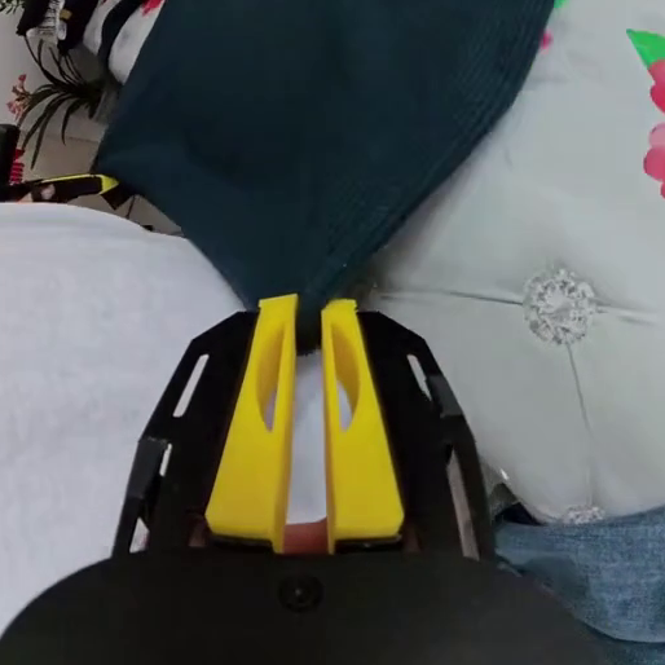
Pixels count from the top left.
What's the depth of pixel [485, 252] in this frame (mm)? 159 mm
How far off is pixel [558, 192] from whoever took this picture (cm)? 13.9 cm
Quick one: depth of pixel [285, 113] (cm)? 21.7 cm
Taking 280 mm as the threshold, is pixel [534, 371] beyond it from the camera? No
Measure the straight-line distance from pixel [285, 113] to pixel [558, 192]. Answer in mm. 177 mm
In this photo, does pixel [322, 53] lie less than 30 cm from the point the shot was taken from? Yes
